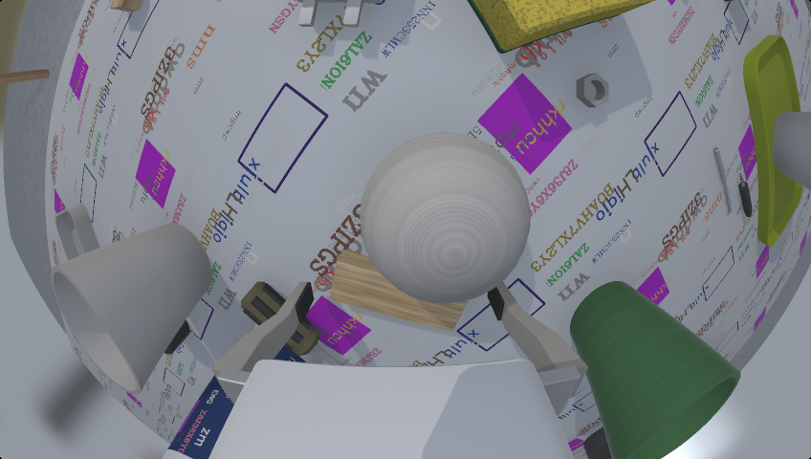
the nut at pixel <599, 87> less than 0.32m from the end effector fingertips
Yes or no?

yes

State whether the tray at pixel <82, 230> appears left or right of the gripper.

It's left for the tray at pixel <82, 230>.

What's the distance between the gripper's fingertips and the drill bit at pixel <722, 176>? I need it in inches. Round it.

The fingertips are 10in from the drill bit at pixel <722, 176>.

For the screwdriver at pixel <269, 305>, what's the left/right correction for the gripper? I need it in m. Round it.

That's 0.08m to the left.

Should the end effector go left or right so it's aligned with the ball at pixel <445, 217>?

Hmm, right.

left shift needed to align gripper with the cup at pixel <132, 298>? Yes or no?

yes

